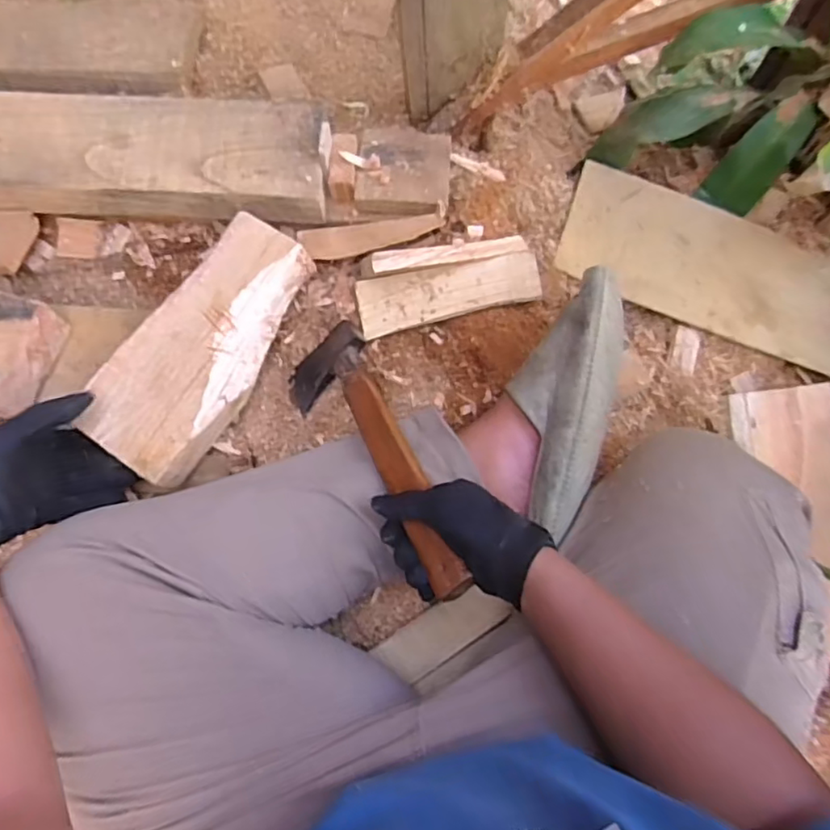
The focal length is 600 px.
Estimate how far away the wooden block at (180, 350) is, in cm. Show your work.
Edges: (296, 241), (117, 460)
Actual span ≈ 29.7 cm
Span in the image = √((296 - 117)² + (460 - 241)²) = 283 px
Depth = focal length · actual span / span in the image = 600 · 29.7 / 283 = 63.0 cm
